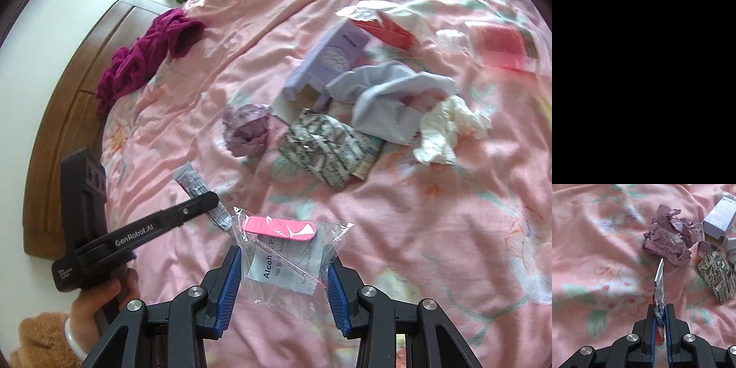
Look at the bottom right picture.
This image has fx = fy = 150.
Q: how much further is point (634, 225) than the crumpled lilac paper located at (668, 238) from the cam
a. 38 millimetres
b. 74 millimetres
A: a
Q: how much further is the lavender box located at (719, 219) than point (568, 255) from the cam
a. 10 millimetres
b. 6 millimetres
c. 30 millimetres
d. 17 millimetres
A: c
Q: how much further is point (674, 200) than point (710, 225) from the cam
a. 12 millimetres
b. 31 millimetres
c. 19 millimetres
A: b
Q: how much further is point (646, 203) than point (577, 325) from the cam
a. 61 millimetres
b. 31 millimetres
c. 22 millimetres
d. 43 millimetres
A: a
Q: Where along the depth axis is the pink bedspread located at (560, 221), counting from the camera?
a. 171 millimetres
b. 278 millimetres
c. 105 millimetres
A: a
Q: Distance of point (708, 320) from the lens?
a. 184 millimetres
b. 112 millimetres
A: a
Q: Checking: how far is the pink bedspread located at (560, 221) from the crumpled lilac paper located at (668, 238)?
a. 144 millimetres
b. 455 millimetres
c. 310 millimetres
d. 211 millimetres
A: a
Q: What's the spatial distance between point (646, 203) and the lavender box located at (719, 219)?
a. 114 millimetres
b. 82 millimetres
c. 160 millimetres
A: a
